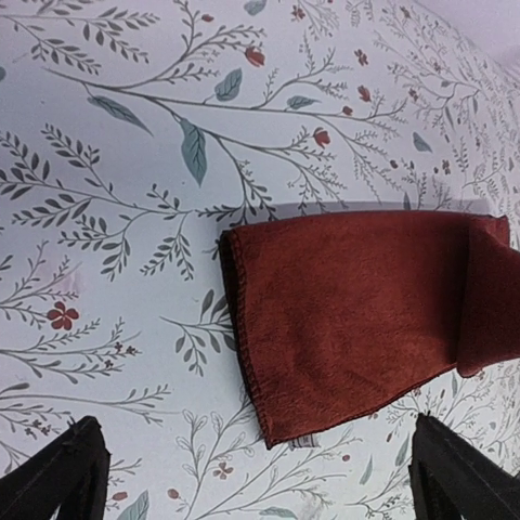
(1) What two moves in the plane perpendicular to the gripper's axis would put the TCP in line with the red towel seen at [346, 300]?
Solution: Right 0.058 m and down 0.044 m.
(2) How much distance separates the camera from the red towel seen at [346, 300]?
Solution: 0.241 m.
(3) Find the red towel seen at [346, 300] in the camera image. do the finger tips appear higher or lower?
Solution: Lower.
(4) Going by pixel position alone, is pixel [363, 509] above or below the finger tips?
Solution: Below.
